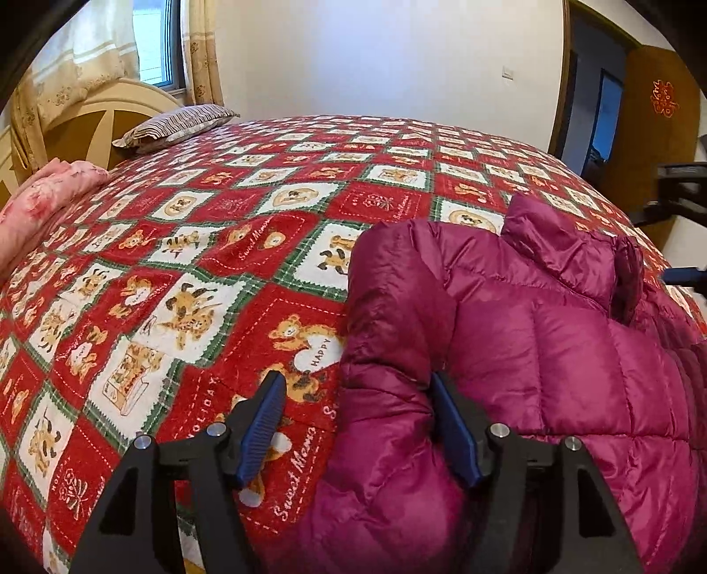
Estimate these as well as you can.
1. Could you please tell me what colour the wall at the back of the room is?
The wall is white.
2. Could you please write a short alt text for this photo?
A gripper reaches towards a puffer jacket lying on a patterned bed.
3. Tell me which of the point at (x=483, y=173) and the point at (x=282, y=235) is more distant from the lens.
The point at (x=483, y=173).
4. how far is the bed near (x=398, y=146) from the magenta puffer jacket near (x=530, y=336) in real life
508 millimetres.
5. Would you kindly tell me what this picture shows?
The picture shows a bedroom where a quilted jacket lies on a bed with a patchwork-style cover, with a gripper in front, a pillow and curtains at the back left, and an open door on the right.
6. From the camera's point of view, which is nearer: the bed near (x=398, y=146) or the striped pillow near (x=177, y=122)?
The bed.
